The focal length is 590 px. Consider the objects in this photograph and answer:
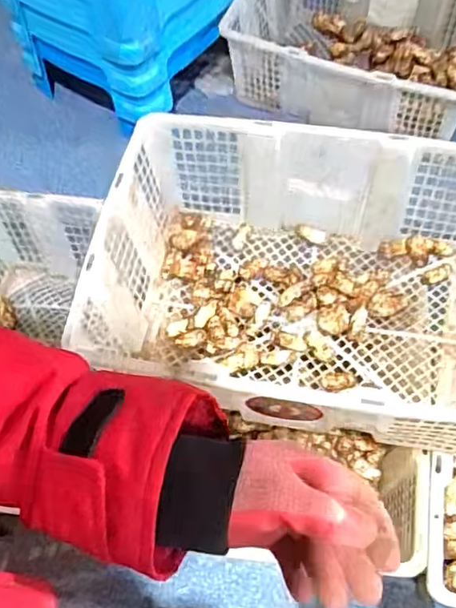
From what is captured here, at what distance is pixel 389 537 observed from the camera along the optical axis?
0.303 meters

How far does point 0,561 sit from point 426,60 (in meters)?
1.184

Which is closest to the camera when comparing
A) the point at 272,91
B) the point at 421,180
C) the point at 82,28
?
the point at 421,180

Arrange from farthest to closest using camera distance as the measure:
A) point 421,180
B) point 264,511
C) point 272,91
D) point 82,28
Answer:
point 272,91
point 82,28
point 421,180
point 264,511

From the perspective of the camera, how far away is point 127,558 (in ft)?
0.997

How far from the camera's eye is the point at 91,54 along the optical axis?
3.571 ft

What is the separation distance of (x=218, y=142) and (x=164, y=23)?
41.5 cm

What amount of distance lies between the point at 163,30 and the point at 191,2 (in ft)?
0.233

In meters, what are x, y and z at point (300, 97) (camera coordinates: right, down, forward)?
(0.136, -0.378, 1.158)

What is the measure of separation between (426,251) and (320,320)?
0.594 feet

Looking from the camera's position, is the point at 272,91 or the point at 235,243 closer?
the point at 235,243

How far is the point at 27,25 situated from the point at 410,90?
27.29 inches

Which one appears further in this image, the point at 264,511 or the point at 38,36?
the point at 38,36

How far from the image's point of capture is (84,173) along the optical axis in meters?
1.337

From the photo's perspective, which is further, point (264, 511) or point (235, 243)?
point (235, 243)

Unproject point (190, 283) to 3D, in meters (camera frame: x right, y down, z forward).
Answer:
(-0.051, -0.024, 0.820)

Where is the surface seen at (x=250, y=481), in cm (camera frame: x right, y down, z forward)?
(1.1, 9.1, 29.1)

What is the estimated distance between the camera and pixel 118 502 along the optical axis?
28.5 centimetres

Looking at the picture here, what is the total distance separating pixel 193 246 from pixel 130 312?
15.4 cm

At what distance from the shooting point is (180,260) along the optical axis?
2.698 ft

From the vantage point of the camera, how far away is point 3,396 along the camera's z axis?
0.312 meters

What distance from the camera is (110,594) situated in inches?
29.86

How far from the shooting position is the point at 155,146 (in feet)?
2.630
